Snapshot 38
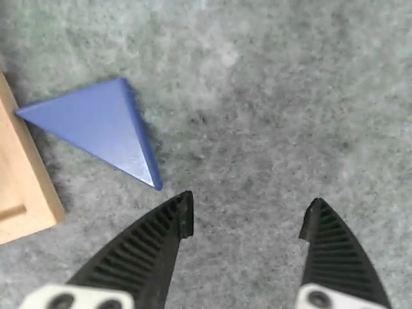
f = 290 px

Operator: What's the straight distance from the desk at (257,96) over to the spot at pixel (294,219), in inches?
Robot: ~2.4 inches
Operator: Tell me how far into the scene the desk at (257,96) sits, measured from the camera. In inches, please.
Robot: ~5.1 inches
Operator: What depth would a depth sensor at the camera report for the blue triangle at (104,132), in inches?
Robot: ~4.8 inches
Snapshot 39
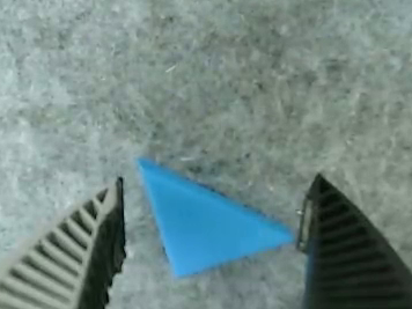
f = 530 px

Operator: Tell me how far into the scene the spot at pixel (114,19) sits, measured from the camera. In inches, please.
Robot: ~5.4 inches
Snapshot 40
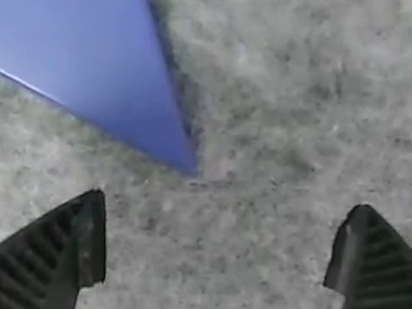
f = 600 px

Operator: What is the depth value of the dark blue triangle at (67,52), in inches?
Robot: ~4.5 inches
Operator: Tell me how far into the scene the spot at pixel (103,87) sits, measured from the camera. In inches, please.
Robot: ~4.6 inches
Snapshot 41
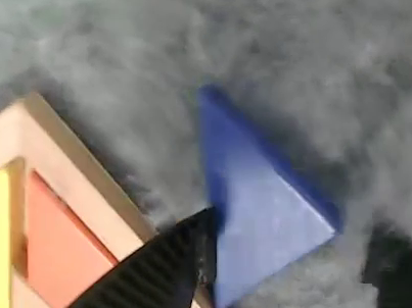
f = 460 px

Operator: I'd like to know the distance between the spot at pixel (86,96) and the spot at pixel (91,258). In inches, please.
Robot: ~1.8 inches
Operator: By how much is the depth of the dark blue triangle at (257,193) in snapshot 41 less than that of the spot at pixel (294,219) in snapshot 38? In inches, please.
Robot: 0.8 inches
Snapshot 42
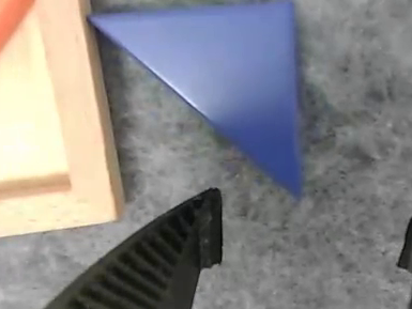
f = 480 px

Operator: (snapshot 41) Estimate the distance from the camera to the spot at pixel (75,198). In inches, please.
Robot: ~4.9 inches
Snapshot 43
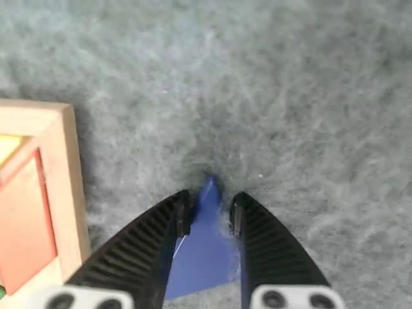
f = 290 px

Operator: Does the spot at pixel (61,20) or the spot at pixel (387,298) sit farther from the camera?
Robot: the spot at pixel (387,298)
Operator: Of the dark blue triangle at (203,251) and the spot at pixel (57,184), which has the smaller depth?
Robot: the spot at pixel (57,184)
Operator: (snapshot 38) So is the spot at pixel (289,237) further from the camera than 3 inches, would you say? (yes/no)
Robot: yes
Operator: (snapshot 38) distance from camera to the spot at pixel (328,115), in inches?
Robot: ~5.2 inches
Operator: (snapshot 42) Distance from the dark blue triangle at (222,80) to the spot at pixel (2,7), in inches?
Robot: ~2.1 inches
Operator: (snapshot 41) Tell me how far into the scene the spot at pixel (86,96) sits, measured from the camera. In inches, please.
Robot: ~4.8 inches
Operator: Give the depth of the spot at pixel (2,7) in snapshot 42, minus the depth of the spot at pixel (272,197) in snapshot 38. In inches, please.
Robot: -0.9 inches
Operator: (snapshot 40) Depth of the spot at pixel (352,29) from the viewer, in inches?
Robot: ~5.1 inches
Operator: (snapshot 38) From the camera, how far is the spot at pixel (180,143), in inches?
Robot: ~5.2 inches
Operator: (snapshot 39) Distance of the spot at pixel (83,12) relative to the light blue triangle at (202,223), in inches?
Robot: ~2.5 inches
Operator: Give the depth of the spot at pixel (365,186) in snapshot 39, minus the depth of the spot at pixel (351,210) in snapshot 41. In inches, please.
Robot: 1.0 inches
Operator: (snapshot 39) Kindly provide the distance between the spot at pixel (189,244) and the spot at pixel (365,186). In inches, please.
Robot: ~2.1 inches
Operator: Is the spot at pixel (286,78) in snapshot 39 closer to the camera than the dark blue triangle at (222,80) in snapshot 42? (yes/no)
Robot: no
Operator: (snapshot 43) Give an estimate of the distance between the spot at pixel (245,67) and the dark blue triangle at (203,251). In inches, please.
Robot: ~3.2 inches
